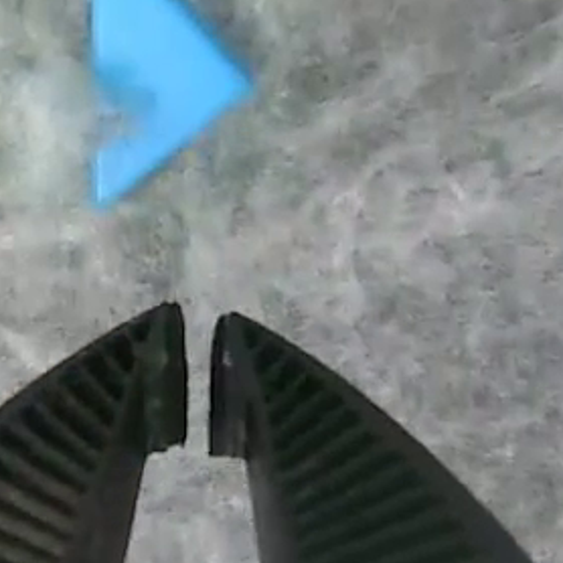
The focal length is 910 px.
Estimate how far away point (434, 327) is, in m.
0.17
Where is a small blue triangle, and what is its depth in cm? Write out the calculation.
Position in the image: (163, 69)
Endpoints: (92, 59), (231, 59)
Size in pixels = 231 − 92 = 139 px
True size ≈ 2.2 cm
Distance from the camera = focal length × true size / size in pixels = 910 × 2.2 / 139 = 14.4 cm
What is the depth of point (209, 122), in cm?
15.1
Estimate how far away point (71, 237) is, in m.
0.16
